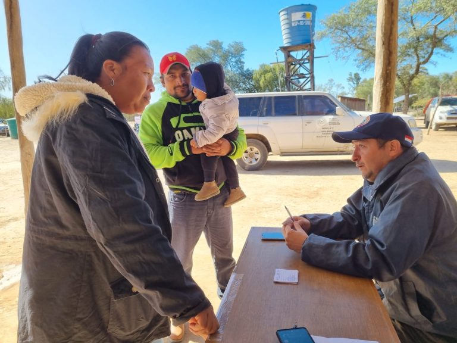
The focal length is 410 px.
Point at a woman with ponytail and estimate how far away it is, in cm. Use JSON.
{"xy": [98, 208], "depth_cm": 126.0}
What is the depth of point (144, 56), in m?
1.521
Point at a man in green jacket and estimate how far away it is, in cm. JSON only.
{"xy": [187, 171], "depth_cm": 237.0}
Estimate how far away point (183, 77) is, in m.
2.386
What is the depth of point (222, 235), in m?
2.464
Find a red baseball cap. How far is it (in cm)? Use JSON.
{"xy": [173, 61], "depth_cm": 235.0}
